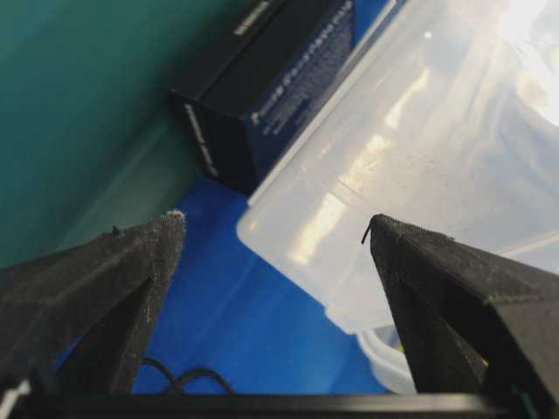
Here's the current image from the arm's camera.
* **the black box at (262, 78) depth (millimetres):** 315
* **more remote of the point at (46, 368) and the point at (332, 106):** point at (332, 106)
* **the point at (70, 257) distance from lens (millimetres):** 117
* **viewer distance to the point at (459, 21) (millimetres):** 428
* **distance camera to the point at (378, 80) (millimetres):** 413
* **Euclidean the point at (70, 257)–the black box at (262, 78) (millimetres):** 218
* **the point at (526, 216) distance to camera (millimetres):** 358
